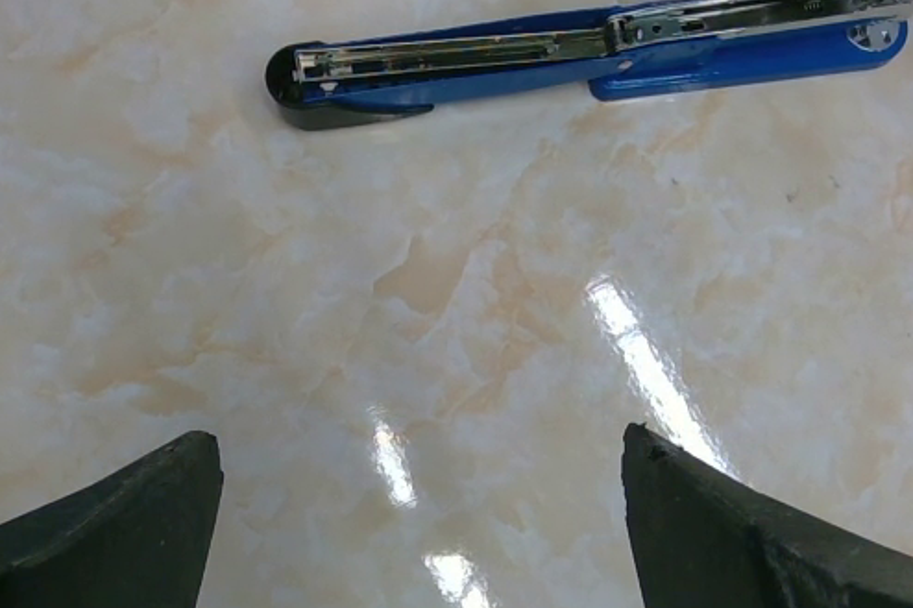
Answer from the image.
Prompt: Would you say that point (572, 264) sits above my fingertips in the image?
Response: Yes.

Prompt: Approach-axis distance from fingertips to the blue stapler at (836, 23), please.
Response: About 23.1 cm along the axis.

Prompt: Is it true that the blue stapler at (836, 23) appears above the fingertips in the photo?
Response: Yes.

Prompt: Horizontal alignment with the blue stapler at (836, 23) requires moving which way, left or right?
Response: Looks like right.

